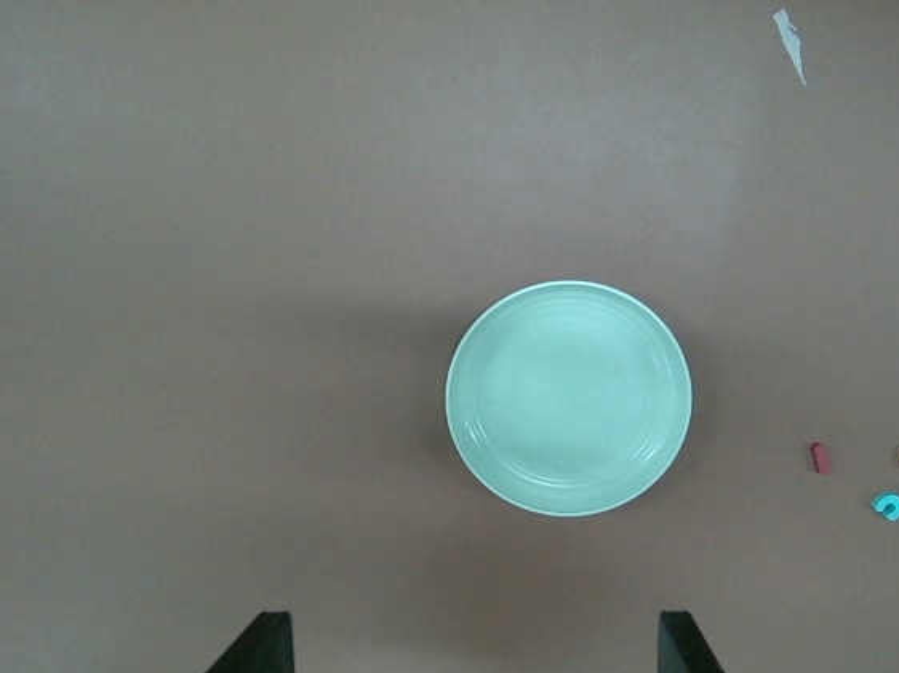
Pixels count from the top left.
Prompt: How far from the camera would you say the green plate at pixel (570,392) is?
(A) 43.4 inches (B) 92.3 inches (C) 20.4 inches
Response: C

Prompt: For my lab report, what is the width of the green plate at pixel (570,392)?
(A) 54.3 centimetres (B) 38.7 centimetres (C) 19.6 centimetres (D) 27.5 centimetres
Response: C

